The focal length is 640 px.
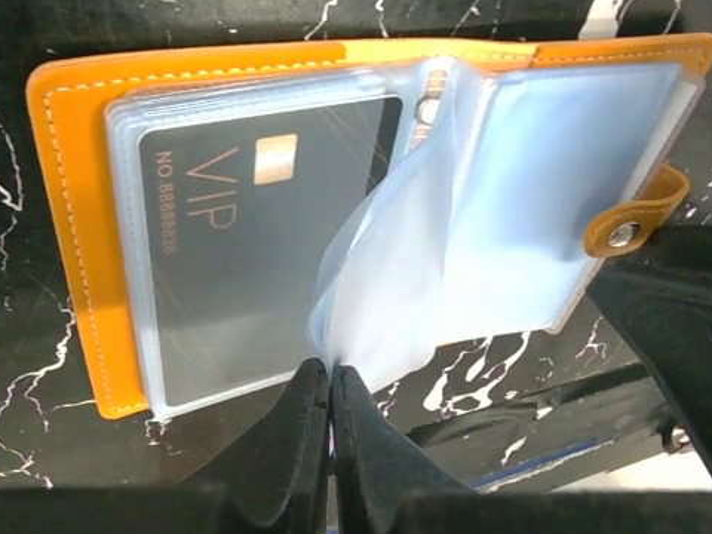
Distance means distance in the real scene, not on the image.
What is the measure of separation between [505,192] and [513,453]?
23.0 cm

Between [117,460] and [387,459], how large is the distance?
5.64 inches

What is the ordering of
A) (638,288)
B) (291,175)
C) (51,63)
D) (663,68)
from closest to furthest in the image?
1. (51,63)
2. (291,175)
3. (663,68)
4. (638,288)

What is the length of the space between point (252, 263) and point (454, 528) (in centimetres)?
11.9

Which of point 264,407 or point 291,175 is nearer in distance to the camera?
point 291,175

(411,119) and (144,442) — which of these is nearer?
(411,119)

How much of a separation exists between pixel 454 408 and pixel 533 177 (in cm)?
13.8

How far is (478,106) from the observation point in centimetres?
14.0

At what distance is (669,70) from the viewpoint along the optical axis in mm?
157

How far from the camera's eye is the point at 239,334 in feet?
0.533

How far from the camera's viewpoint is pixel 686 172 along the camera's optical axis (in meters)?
0.213

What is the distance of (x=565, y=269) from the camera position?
198mm

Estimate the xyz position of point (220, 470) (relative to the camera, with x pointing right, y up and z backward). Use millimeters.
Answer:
(-18, -27, -84)

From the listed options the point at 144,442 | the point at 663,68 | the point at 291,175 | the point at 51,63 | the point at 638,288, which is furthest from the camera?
the point at 144,442

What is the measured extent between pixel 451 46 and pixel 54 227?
0.295 ft

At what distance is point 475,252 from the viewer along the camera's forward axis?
178mm

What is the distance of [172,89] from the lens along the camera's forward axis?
113mm

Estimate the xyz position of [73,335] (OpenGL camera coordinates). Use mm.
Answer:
(-69, -17, -154)

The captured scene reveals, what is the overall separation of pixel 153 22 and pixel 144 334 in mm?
70

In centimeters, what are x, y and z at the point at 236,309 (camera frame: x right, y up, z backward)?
(-2.9, -1.0, -15.5)

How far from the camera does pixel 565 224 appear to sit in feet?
0.598

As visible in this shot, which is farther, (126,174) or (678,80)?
(678,80)

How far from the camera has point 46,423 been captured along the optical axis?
0.567 feet
